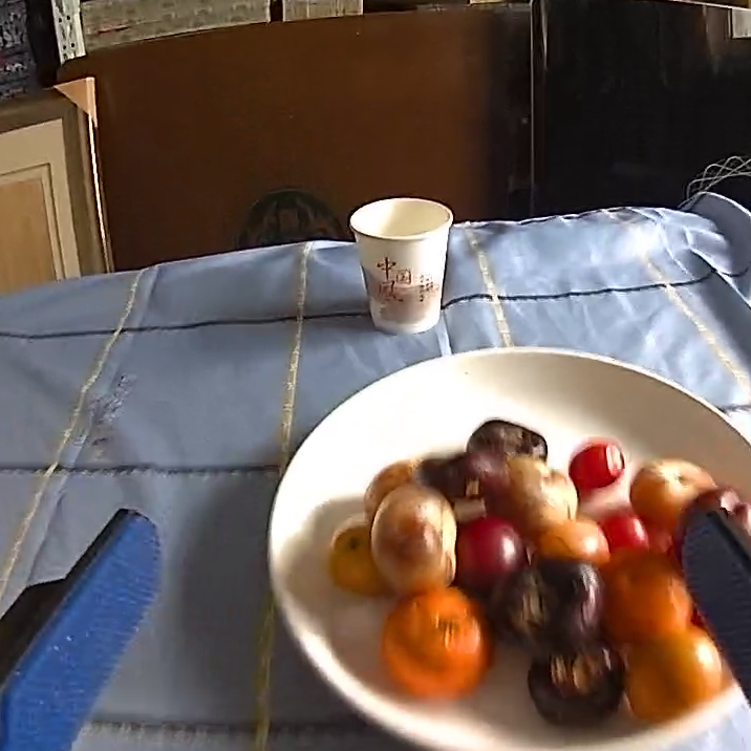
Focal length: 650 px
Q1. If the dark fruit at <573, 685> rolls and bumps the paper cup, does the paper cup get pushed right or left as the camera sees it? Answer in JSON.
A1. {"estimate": "left"}

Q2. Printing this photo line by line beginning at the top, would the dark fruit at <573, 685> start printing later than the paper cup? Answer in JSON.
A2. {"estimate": "yes"}

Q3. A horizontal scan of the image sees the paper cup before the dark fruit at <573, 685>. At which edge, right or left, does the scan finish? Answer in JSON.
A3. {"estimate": "right"}

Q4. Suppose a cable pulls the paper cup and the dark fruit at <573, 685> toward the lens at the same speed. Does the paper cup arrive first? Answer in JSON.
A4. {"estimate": "no"}

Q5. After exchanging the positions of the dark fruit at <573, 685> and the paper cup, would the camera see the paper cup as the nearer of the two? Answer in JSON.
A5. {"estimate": "yes"}

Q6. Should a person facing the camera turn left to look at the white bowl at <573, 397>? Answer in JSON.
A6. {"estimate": "yes"}

